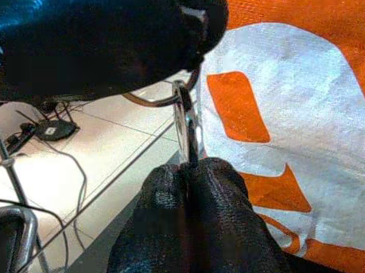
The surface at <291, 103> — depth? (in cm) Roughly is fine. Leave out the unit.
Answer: 22
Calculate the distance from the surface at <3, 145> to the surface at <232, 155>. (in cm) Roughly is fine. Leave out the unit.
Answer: 51
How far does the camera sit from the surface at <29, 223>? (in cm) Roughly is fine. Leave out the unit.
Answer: 62
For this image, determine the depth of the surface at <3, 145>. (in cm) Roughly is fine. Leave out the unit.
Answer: 60
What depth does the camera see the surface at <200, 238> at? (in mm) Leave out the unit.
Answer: 67
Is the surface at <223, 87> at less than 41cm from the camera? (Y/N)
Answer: Y.
